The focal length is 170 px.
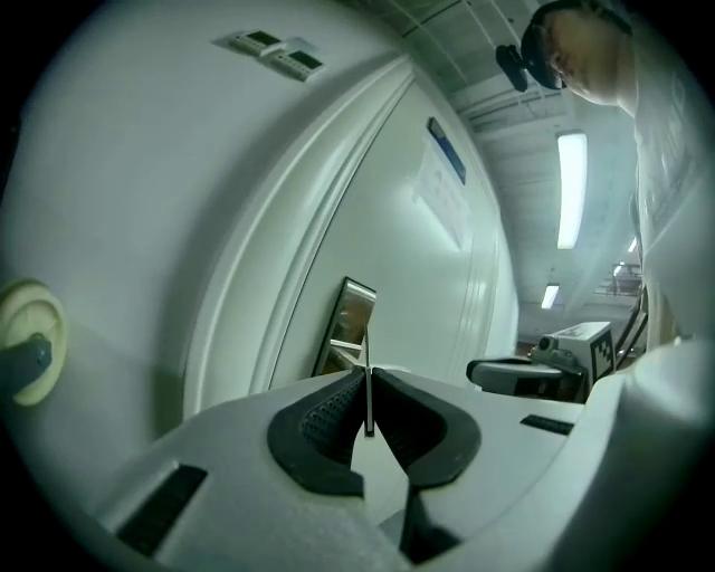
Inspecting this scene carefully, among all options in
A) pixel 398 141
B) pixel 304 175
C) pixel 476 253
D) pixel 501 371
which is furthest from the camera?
pixel 476 253

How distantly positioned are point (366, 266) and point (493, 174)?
1656 mm

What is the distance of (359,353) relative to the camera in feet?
0.913

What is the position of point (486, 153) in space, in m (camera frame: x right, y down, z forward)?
(1.003, -1.065, 0.974)

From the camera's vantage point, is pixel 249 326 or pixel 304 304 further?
pixel 304 304

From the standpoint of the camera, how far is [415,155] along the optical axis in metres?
0.380

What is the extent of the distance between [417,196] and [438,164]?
0.214 metres

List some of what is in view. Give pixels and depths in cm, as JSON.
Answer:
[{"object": "lock plate", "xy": [346, 326], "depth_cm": 26.6}, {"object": "thin metal key", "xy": [369, 390], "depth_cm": 10.0}]

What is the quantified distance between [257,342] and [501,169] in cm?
186.5

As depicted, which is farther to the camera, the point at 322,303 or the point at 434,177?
the point at 434,177

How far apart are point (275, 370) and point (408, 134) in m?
0.608

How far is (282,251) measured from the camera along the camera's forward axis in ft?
0.640

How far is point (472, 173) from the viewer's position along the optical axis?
2.181 ft

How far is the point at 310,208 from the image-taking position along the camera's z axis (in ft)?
0.709

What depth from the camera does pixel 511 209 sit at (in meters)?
1.251

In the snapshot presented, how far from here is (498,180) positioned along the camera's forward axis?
1103mm

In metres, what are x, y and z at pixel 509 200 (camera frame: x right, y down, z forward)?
(1.389, -0.795, 1.192)

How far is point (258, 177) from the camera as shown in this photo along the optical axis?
170 mm
